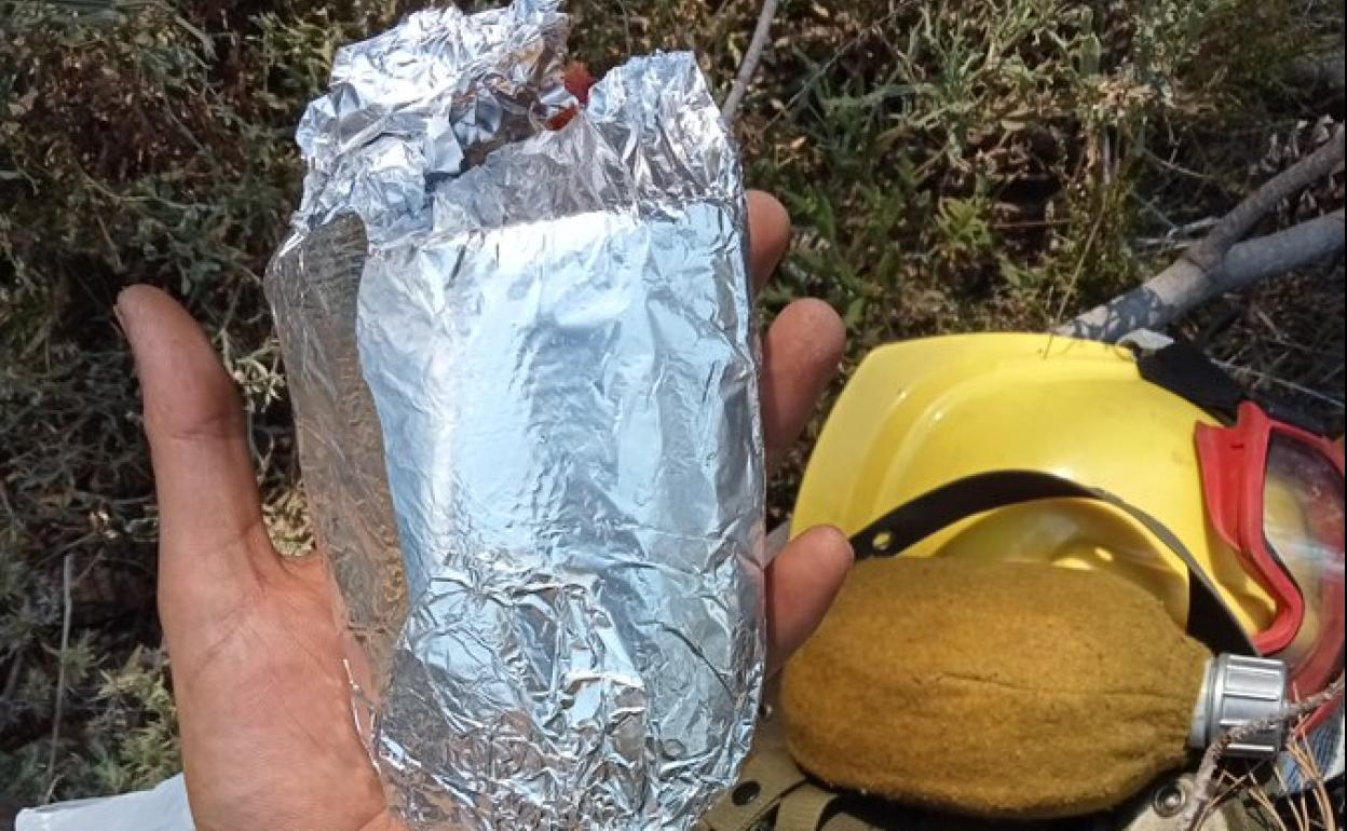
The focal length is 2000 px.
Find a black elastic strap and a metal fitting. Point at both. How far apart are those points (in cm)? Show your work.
Black elastic strap: at (1033, 490), depth: about 88.0 cm
Metal fitting: at (1241, 705), depth: about 82.6 cm
Difference across the image: about 11.5 cm
Depth difference = 88.0 - 82.6 = 5.4 cm
Distance = sqrt(difference across the image^2 + depth difference^2) = sqrt(11.5^2 + 5.4^2) = 12.7 cm
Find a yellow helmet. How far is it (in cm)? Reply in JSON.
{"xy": [1036, 435], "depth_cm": 93.2}
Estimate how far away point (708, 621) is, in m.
0.680
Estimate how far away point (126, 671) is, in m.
0.896
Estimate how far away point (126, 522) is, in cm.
89.3
